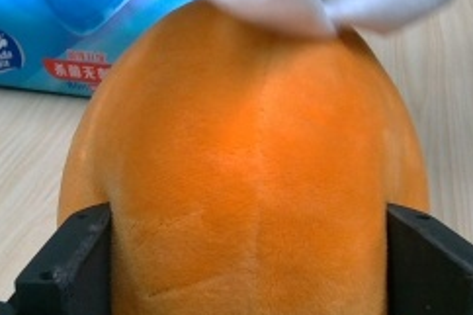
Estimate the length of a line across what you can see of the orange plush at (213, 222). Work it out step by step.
Real size ≈ 7.5 cm
Endpoints: (61, 190), (386, 259)
Apparent size = √((386 - 61)² + (259 - 190)²) = 332 px
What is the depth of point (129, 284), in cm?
8.1
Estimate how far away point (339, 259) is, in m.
0.075
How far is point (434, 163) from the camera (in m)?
0.233
